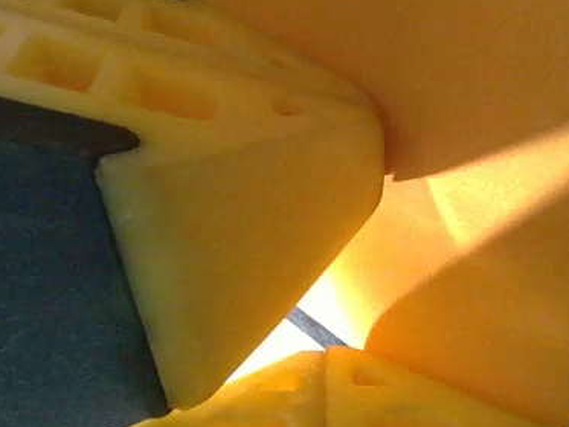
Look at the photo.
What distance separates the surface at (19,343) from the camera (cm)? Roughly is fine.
approx. 6 centimeters
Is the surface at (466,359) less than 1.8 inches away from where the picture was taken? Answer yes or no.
no
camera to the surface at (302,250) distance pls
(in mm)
approx. 74 millimeters
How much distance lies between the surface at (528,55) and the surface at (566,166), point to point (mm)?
approx. 13 millimeters
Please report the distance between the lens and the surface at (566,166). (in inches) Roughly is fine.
approx. 3 inches
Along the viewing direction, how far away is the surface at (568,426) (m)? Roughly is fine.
approx. 0.08 meters
